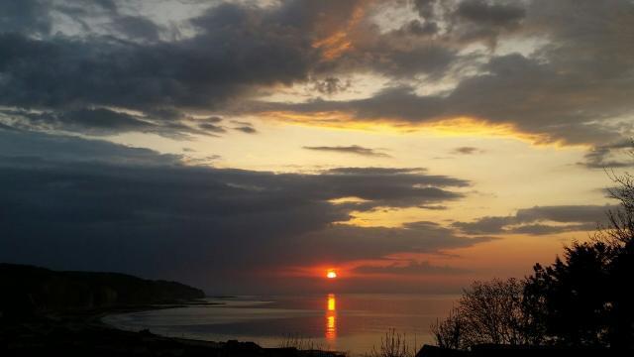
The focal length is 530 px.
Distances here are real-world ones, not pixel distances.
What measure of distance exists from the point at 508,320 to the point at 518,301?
97.9 inches

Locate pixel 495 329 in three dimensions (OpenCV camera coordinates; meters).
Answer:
(19.22, 16.24, 57.09)

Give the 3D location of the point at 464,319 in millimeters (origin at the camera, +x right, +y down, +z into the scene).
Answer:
(16881, 16199, 60938)

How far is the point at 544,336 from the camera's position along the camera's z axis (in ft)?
170

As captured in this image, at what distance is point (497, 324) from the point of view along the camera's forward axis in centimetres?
5731

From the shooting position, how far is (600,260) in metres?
46.6

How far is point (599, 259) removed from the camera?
46.6 meters

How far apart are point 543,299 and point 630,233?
1281cm

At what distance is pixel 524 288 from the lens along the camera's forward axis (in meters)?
53.7

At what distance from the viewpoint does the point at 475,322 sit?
5878 centimetres

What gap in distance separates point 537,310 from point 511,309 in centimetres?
591

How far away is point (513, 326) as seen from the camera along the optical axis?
54.5 meters

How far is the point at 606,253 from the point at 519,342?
13211mm

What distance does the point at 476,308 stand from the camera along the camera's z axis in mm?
59250

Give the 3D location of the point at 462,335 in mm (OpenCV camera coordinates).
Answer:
(16081, 17399, 58844)

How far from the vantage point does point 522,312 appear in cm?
5484

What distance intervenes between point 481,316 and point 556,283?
12072mm
